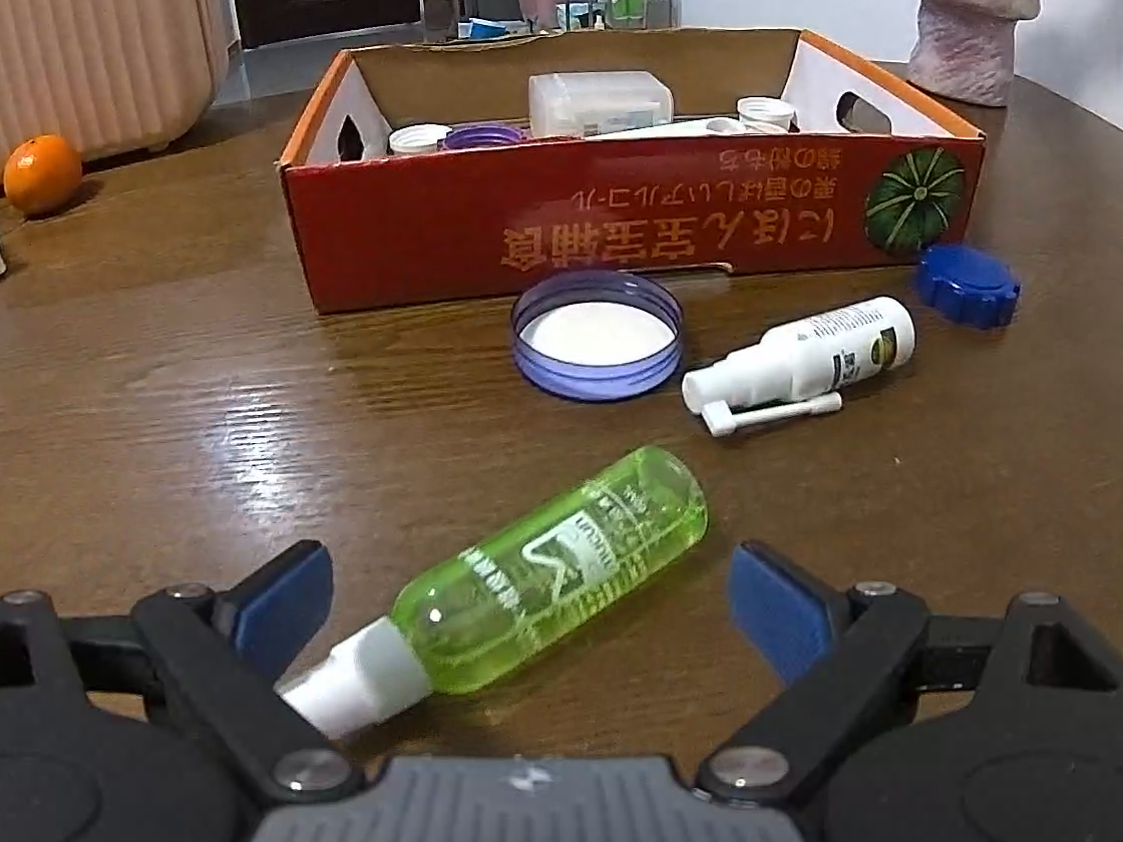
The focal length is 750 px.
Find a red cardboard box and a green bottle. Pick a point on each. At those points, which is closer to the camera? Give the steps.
Red cardboard box: pixel (450, 224), depth ≈ 30.1 cm
Green bottle: pixel (495, 604), depth ≈ 16.6 cm
Compare the depths: 16.6 < 30.1
Closer to the camera: green bottle
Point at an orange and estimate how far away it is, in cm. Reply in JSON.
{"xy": [44, 169], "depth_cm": 43.7}
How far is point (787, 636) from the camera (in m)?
0.11
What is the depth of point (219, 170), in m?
0.48
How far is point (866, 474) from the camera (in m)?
0.23
